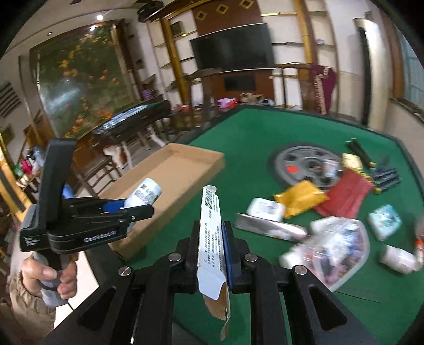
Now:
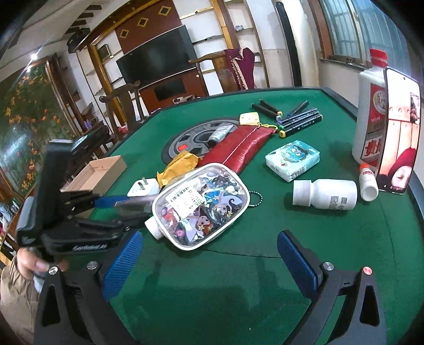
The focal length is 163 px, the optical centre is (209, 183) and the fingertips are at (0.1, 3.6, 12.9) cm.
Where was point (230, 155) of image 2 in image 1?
[349, 204]
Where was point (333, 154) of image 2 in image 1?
[406, 224]
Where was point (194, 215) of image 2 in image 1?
[340, 264]
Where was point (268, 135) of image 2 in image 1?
[369, 189]
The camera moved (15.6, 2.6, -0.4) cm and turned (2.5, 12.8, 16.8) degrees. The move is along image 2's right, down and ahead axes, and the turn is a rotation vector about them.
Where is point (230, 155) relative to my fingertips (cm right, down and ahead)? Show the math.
In image 1: (349, 204)
Lens distortion: too large to triangulate
Estimated depth ≈ 25.5 cm
Right of the camera ≈ 3.4 cm
Down from the camera ≈ -4.5 cm
Offset = (right, down, depth) − fingertips = (3.4, -4.5, 25.5) − (0.1, 3.6, 12.9) = (3.3, -8.1, 12.6) cm
If I closed now, would that point be between the fingertips? no
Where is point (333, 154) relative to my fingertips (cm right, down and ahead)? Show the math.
In image 1: (406, 224)
Lens distortion: too large to triangulate
Estimated depth ≈ 21.5 cm
Right of the camera ≈ 21.2 cm
Down from the camera ≈ -4.9 cm
Offset = (right, down, depth) − fingertips = (21.2, -4.9, 21.5) − (0.1, 3.6, 12.9) = (21.1, -8.5, 8.6) cm
If I closed now, would that point be between the fingertips? no
